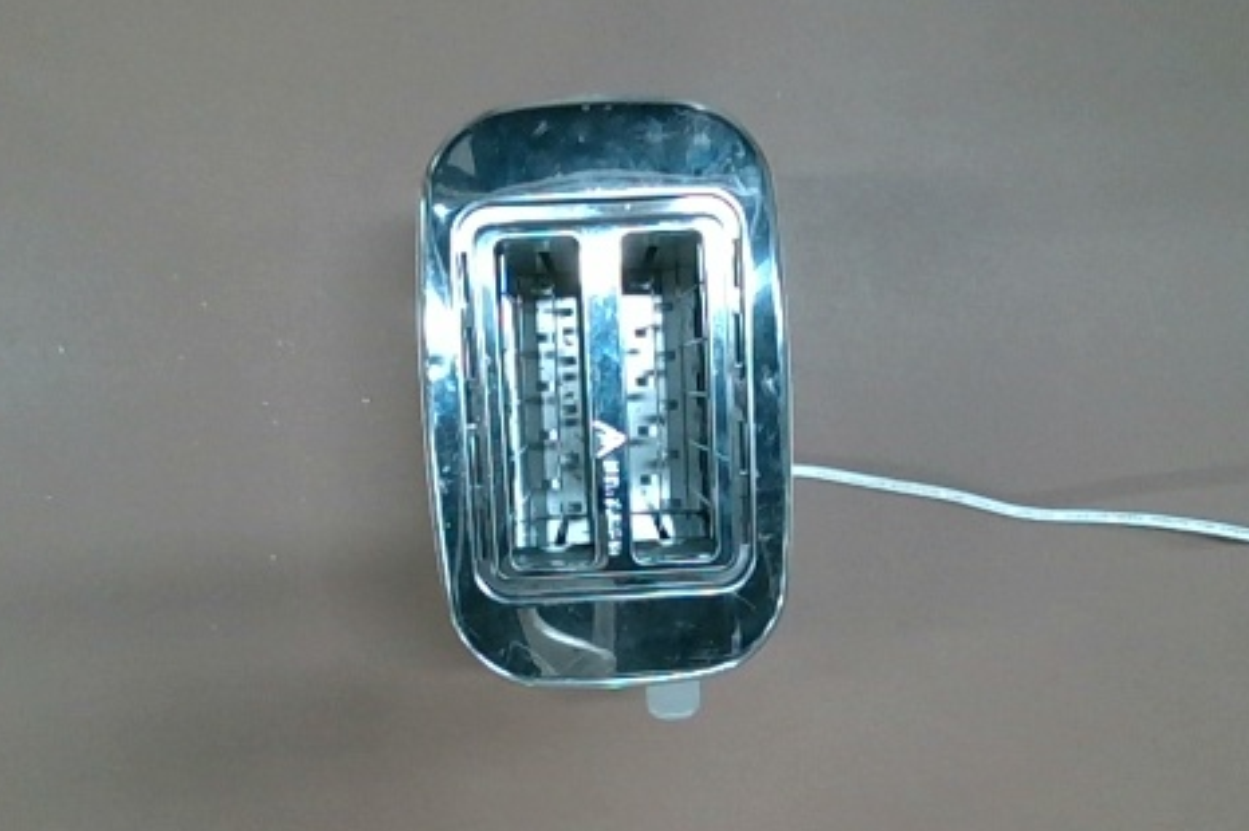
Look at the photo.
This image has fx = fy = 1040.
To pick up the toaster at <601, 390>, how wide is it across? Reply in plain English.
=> Edge to edge, the toaster at <601, 390> spans 15.2 cm.
